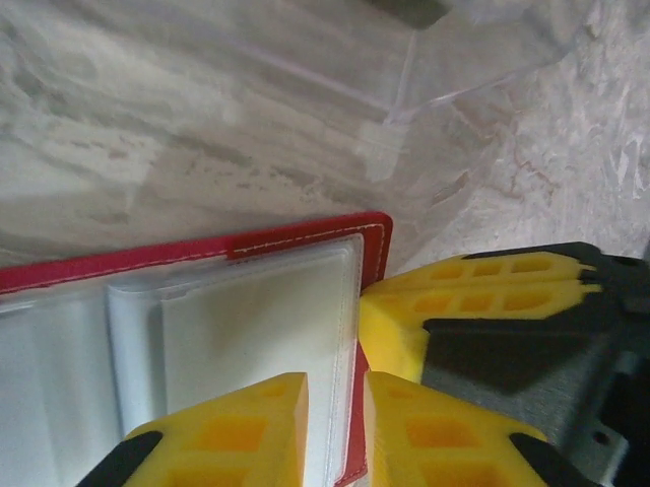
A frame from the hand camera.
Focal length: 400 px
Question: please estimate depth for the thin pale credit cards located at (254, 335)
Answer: Looks like 10cm.

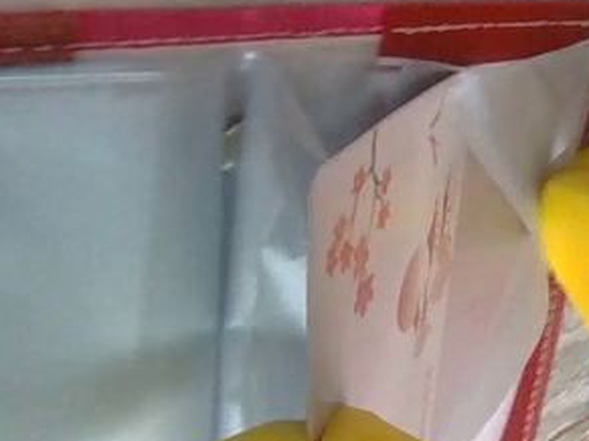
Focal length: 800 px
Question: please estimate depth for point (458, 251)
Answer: Looks like 13cm.

